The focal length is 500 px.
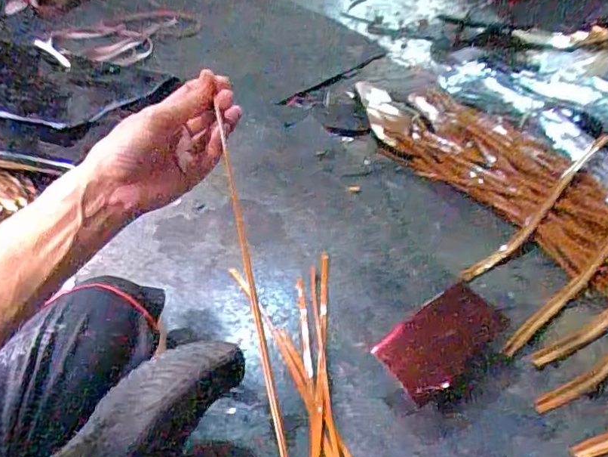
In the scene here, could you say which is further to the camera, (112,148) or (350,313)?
(350,313)

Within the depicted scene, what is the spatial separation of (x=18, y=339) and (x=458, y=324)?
0.472 m

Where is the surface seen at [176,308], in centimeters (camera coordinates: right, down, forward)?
(-16.9, 10.7, 67.4)

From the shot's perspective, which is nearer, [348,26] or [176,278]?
[176,278]

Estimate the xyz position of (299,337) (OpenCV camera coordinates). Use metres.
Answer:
(-0.006, 0.136, 0.634)

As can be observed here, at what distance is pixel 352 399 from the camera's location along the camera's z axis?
581 mm

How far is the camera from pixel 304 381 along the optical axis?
595mm

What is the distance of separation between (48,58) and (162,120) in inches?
36.75

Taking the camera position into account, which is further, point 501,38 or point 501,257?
point 501,38

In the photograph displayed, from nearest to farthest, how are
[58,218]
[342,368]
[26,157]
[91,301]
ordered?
[58,218]
[91,301]
[342,368]
[26,157]

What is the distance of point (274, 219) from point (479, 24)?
2.698 feet

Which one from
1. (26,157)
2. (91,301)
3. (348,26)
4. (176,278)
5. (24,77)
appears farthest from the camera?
(348,26)

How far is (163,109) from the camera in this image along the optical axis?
15.49 inches

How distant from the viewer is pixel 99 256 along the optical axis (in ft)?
2.378

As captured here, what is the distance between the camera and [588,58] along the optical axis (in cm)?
117.6

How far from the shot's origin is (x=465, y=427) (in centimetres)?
54.7

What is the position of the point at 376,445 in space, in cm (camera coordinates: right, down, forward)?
(7.8, 23.4, 54.5)

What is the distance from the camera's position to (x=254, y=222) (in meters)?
0.781

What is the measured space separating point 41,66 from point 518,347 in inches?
45.24

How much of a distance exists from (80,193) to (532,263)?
62.7 centimetres

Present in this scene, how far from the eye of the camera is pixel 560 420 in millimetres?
553

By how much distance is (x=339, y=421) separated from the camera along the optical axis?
1.860 feet

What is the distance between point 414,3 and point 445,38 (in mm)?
198
